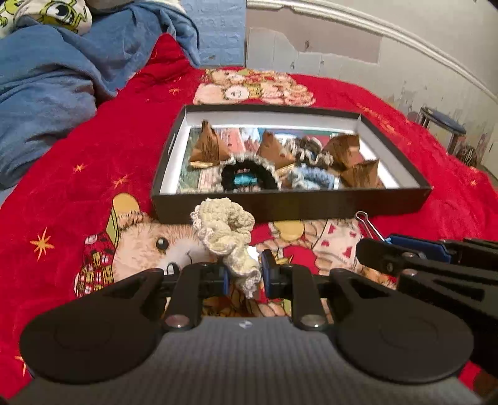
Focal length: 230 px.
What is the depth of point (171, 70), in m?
0.567
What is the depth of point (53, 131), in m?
0.299
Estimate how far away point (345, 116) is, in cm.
37.4
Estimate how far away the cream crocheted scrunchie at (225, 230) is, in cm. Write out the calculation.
Physical size ≈ 5.0 cm
Edges: (204, 200), (259, 269)
Size in pixels = √((259 − 204)² + (269 − 200)²) = 88 px
Distance from the camera = focal length × physical size ÷ size in pixels = 230 × 5.0 ÷ 88 = 13.1 cm
